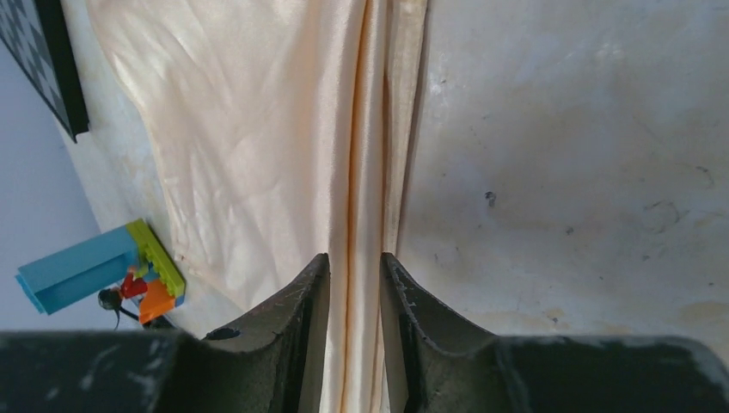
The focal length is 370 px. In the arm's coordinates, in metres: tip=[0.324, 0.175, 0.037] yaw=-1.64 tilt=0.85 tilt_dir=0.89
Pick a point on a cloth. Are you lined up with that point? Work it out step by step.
Cloth: at (269, 83)
Going straight down, the gripper lands at: (388, 241)
Error right in the image ~ -0.071 m
Error up in the image ~ 0.061 m
Image right, in the arm's axes = (cos(yaw), sin(yaw)) = (cos(-1.64), sin(-1.64)) = (-0.069, -0.998)
Image up, in the arm's axes = (-sin(yaw), cos(yaw)) = (0.998, -0.069)
Move = error right * image right + error up * image up = -0.071 * (-0.069, -0.998) + 0.061 * (0.998, -0.069) = (0.066, 0.067) m
Goal = tip + move = (0.324, 0.175) + (0.066, 0.067) = (0.390, 0.242) m
Length of the move = sqrt(0.066**2 + 0.067**2) = 0.094 m
Lined up (within 0.02 m)? 0.094 >= 0.02, so no
